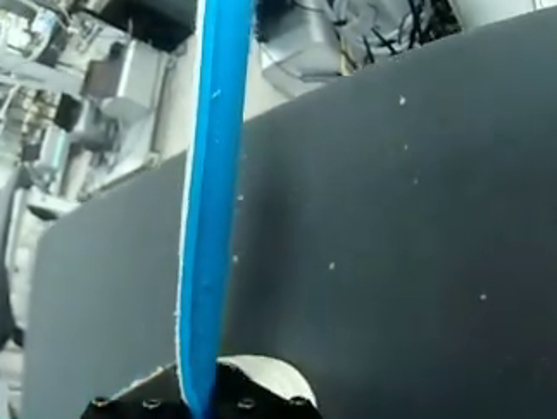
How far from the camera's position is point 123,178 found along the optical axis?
1915 millimetres

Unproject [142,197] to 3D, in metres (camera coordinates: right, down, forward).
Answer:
(-0.137, -0.013, 0.351)

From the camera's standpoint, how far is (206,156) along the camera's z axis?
69mm

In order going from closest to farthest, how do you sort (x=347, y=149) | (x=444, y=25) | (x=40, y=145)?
(x=347, y=149)
(x=444, y=25)
(x=40, y=145)

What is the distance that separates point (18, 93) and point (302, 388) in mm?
3549

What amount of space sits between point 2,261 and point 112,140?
51.92 inches

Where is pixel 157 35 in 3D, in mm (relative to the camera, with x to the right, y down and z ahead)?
(-671, -1069, 1935)

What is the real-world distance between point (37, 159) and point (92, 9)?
165.1cm

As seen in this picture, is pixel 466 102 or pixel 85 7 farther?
pixel 85 7

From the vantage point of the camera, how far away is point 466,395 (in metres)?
0.131

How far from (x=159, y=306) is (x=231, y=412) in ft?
0.742

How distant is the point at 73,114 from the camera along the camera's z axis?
6.864 ft

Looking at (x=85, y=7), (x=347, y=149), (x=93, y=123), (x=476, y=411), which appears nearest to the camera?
(x=476, y=411)

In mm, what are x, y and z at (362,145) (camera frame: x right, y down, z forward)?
(49, -36, 204)

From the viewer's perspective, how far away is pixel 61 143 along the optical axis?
2.789 m

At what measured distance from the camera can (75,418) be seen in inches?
13.07

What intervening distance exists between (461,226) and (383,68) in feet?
0.353

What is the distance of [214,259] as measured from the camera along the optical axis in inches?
2.92

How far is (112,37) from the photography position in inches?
73.85

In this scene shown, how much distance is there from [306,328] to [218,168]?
5.76 inches

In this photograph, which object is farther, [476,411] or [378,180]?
[378,180]

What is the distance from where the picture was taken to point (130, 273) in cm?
32.8

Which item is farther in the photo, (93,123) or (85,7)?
(93,123)
